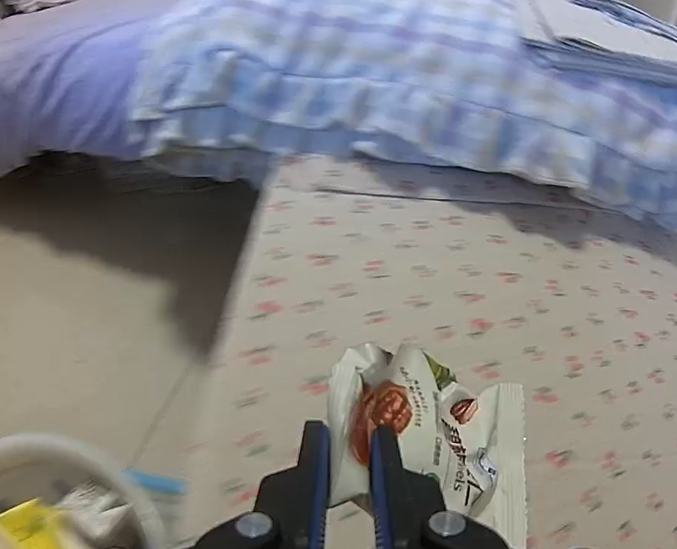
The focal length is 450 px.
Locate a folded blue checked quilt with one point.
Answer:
(442,68)

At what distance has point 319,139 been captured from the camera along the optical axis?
0.44 meters

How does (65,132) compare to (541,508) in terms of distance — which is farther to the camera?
(65,132)

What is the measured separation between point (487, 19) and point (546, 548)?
45.4 cm

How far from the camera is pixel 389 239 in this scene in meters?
0.37

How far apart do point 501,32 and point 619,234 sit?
23.9cm

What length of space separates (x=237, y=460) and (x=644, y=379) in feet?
0.97

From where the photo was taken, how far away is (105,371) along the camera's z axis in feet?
2.00

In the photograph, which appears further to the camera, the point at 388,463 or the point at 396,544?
the point at 388,463

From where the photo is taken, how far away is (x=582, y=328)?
31.6cm

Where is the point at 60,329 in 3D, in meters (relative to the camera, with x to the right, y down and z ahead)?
(-0.468, 0.079, 0.656)

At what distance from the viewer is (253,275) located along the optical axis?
1.081 ft

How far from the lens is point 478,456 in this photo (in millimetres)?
139

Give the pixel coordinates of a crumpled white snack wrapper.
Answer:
(442,443)

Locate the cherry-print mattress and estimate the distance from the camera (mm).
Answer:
(589,318), 324 mm

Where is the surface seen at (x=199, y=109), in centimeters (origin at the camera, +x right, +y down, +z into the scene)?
(-14.8, -17.9, 44.9)

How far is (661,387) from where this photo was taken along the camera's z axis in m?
0.28

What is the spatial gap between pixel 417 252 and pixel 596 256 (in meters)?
0.18

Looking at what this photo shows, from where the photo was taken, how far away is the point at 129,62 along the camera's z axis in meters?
0.54

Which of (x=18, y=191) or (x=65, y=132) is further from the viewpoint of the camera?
(x=18, y=191)
